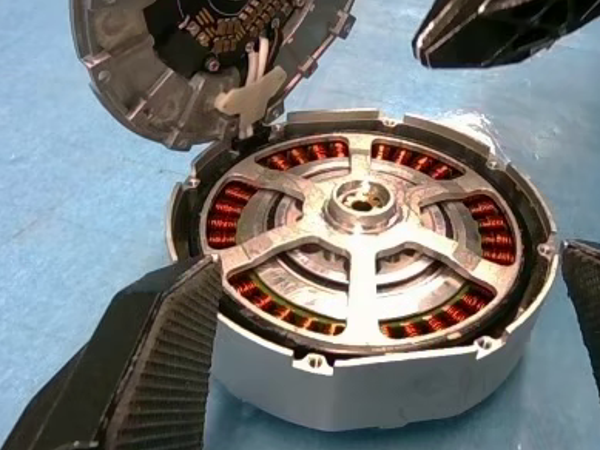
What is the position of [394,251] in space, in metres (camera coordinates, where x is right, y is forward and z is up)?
(0.021, 0.135, -0.006)

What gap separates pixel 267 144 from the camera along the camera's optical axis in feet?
0.54

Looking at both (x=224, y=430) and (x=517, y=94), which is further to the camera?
(x=517, y=94)

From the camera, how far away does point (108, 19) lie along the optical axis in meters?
0.11

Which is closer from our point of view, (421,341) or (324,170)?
(421,341)

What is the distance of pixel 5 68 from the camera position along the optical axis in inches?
9.68

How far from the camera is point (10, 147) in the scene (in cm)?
20.8

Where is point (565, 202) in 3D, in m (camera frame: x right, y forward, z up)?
(0.086, 0.191, 0.007)

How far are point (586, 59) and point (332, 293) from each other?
0.671ft

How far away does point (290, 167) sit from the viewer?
0.529ft

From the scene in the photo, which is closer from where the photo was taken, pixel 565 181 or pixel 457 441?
pixel 457 441

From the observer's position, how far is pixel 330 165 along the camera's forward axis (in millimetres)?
159

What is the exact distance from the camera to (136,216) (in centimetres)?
18.5

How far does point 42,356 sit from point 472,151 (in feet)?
0.39

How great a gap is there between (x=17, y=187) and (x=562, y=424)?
0.17m

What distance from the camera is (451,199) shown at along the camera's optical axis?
5.88 inches

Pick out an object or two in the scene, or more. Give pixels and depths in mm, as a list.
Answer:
- spoked rotor (364, 236): 136 mm
